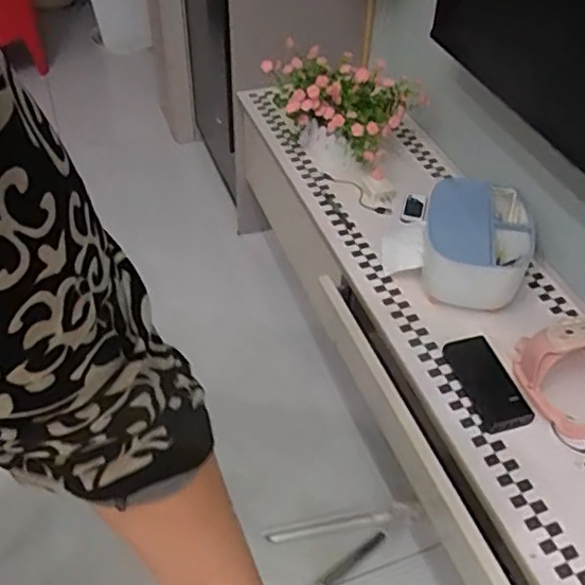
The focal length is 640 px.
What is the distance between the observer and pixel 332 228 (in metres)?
1.10

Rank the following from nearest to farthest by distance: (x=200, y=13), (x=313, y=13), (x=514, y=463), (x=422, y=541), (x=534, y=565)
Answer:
(x=534, y=565)
(x=514, y=463)
(x=422, y=541)
(x=313, y=13)
(x=200, y=13)

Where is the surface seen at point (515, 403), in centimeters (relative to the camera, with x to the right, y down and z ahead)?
(29.4, 14.6, 83.4)

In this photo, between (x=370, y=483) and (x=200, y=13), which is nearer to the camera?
(x=370, y=483)

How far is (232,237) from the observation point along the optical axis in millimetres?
1658

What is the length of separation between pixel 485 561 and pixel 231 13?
1135 millimetres

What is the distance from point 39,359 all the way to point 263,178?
115.3cm

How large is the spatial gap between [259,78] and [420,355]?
29.19 inches

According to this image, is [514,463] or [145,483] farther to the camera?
[514,463]

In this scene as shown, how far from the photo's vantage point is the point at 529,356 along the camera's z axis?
0.85 meters

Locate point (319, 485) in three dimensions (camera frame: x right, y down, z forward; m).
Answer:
(0.051, 0.364, 1.206)

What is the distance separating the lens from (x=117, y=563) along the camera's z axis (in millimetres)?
1147

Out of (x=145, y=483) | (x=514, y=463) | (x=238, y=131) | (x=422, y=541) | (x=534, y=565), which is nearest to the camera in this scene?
(x=145, y=483)

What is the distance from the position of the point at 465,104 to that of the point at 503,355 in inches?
19.23

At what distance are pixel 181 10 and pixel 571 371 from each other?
1.40m

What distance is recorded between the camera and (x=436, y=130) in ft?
4.04

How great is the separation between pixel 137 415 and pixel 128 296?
2.58 inches

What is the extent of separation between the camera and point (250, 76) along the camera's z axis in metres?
1.36

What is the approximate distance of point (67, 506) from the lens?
3.826ft

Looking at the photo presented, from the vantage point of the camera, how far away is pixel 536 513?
2.468ft

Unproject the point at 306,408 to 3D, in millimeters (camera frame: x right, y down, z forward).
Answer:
(30, 242, 1335)

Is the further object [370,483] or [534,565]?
[370,483]

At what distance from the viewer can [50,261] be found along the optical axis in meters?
0.24
